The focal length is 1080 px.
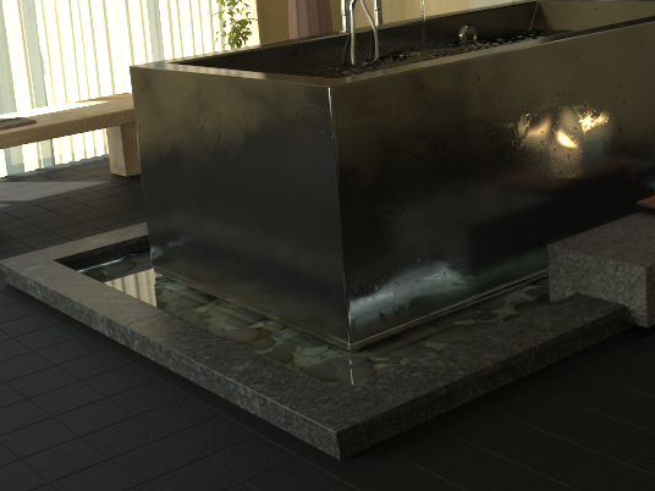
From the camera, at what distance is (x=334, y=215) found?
2.88 m

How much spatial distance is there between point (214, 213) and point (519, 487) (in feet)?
4.67

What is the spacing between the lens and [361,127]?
2851 millimetres

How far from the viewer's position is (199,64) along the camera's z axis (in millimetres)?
3632

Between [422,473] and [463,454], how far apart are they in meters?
0.12

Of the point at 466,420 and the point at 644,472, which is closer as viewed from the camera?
the point at 644,472

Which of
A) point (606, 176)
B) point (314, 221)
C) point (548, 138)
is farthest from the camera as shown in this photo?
point (606, 176)

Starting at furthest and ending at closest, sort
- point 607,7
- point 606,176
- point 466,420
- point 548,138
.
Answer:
point 607,7 > point 606,176 > point 548,138 > point 466,420

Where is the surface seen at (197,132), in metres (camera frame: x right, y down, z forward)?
(-0.40, -0.35, 3.32)

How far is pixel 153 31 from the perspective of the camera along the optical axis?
594cm

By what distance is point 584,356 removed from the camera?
2903 millimetres

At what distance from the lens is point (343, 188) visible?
112 inches

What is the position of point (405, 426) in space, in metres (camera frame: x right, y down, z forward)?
(0.18, 0.42, 2.57)

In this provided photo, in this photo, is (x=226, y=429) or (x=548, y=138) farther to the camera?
(x=548, y=138)

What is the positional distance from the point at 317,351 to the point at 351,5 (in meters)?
1.55

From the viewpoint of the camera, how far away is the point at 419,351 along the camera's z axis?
2.97 m

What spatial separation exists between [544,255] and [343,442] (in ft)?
4.02

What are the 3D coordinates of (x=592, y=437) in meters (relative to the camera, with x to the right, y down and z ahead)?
(0.58, 0.42, 2.48)

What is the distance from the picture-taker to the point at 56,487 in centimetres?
242

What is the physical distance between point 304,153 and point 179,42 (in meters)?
3.37

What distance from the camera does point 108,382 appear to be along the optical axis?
2945 mm

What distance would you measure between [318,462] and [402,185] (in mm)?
864

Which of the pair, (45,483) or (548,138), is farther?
(548,138)
